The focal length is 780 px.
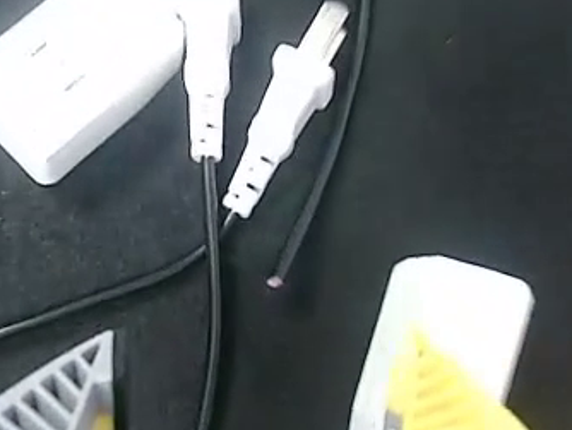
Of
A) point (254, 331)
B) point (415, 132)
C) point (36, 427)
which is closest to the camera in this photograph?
point (36, 427)

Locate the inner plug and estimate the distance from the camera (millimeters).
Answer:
(208, 5), 182 millimeters

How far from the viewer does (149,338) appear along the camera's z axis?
0.176m

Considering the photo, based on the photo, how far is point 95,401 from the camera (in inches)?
4.25

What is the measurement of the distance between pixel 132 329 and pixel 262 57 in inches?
3.02

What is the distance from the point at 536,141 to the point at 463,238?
33mm

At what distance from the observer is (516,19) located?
0.707 feet

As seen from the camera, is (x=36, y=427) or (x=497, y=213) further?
(x=497, y=213)

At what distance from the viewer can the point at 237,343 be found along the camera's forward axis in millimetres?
179

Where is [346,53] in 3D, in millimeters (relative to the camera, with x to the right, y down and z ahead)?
(15, -41, 205)

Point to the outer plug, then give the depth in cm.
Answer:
(295, 100), 18.1 cm

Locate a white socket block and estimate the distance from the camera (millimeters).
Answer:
[71, 67], 173 millimeters

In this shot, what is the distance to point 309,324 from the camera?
0.183 metres

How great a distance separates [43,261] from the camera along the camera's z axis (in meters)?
0.177

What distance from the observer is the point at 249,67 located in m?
0.199

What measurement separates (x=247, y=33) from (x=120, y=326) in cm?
8.2

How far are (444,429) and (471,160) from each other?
103mm

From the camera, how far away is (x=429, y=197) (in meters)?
0.197

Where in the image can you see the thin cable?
[214, 283]

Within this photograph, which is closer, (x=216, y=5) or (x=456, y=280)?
(x=456, y=280)

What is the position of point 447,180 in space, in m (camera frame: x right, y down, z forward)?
(0.039, -0.008, 0.199)
